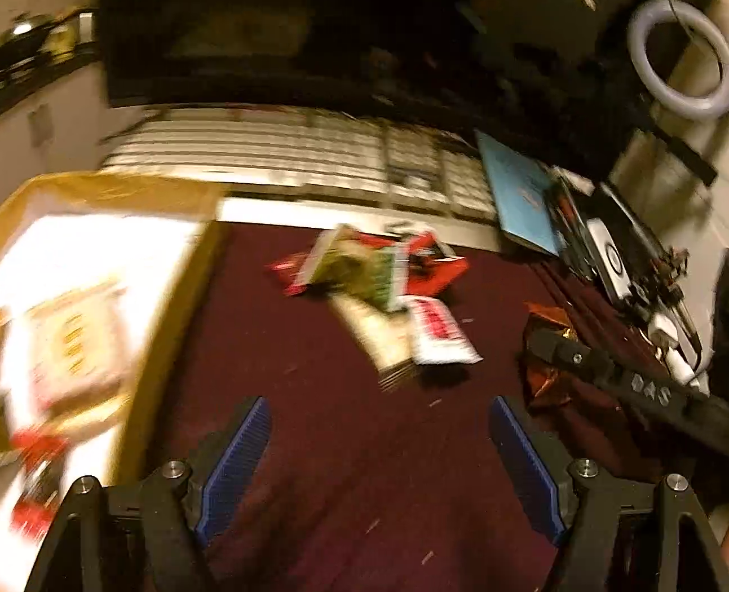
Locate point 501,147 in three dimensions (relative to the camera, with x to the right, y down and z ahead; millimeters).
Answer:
(170, -189, 387)

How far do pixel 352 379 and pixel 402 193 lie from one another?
0.19m

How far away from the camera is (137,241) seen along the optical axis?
0.24 meters

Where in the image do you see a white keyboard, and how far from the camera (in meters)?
[295,155], 0.313 meters

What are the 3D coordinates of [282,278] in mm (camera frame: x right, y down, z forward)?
(-59, -13, 243)

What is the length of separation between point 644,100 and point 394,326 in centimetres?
43.1

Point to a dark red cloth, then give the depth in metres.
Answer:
(339, 498), 0.153 metres

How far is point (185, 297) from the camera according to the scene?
0.19m

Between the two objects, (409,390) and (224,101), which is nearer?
(409,390)

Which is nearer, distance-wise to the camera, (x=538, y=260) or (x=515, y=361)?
(x=515, y=361)

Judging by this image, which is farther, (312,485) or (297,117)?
(297,117)

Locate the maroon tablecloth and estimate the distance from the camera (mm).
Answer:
(339, 469), 163 mm

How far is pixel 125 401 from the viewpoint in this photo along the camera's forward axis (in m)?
0.12

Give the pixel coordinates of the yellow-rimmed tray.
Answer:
(170, 318)

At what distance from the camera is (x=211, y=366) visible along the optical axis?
0.19m

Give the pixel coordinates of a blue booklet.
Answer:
[526,199]

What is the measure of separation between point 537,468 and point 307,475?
0.12 meters

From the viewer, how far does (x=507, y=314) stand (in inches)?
10.46

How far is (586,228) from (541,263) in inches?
2.86

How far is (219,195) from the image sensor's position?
0.24 m

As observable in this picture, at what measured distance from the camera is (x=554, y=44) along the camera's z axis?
0.896 feet

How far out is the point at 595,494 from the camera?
5.6 cm
